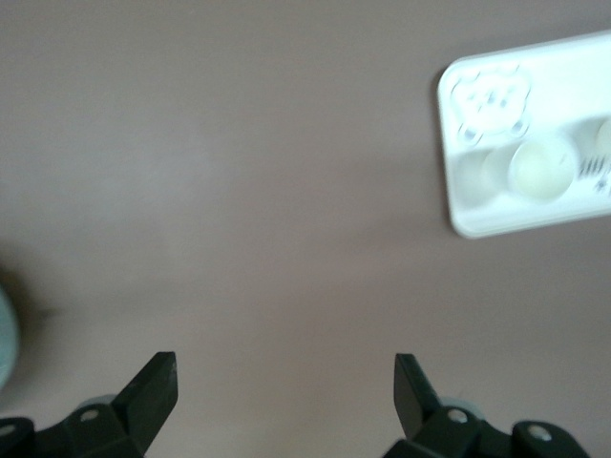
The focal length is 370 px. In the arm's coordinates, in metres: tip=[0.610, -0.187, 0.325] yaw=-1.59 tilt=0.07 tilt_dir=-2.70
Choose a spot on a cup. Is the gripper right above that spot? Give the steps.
Cup: pixel (536, 169)
Going straight down, the gripper lands at: (293, 242)
Error right in the picture ≈ 0.290 m
Error up in the picture ≈ 0.091 m
Picture right, in the arm's axes = (cos(yaw), sin(yaw)) = (cos(-1.59), sin(-1.59)) = (-0.019, -1.000)
Picture up, in the arm's axes = (-sin(yaw), cos(yaw)) = (1.000, -0.019)
Move = error right × picture right + error up × picture up = 0.290 × (-0.019, -1.000) + 0.091 × (1.000, -0.019) = (0.085, -0.292) m
New position = tip + move = (0.610, -0.187) + (0.085, -0.292) = (0.695, -0.479) m
Length of the move = √(0.085² + (-0.292)²) = 0.304 m
Lined up (within 0.02 m)? 0.304 ≥ 0.02, so no
